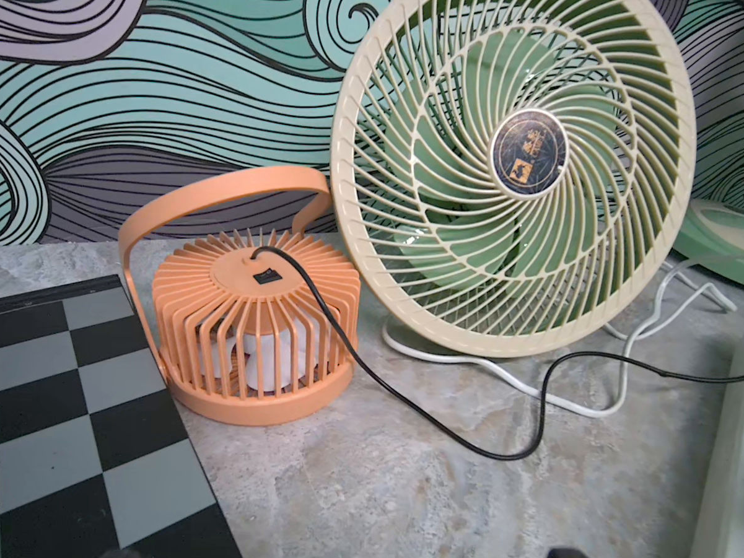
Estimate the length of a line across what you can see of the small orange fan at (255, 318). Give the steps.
Physical size ≈ 12.9 cm
Opposite edges: (208, 179), (290, 420)
Apparent size = √((290 - 208)² + (420 - 179)²) = 255 px
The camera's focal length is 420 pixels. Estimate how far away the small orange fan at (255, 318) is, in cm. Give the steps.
Depth = focal length × physical size / apparent size = 420 × 12.9 / 255 = 21.2 cm
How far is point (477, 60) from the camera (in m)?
0.248
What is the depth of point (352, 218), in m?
0.260
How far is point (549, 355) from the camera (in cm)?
30.8
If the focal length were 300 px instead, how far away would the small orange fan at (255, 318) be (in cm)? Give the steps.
Depth = focal length × physical size / apparent size = 300 × 12.9 / 255 = 15.2 cm
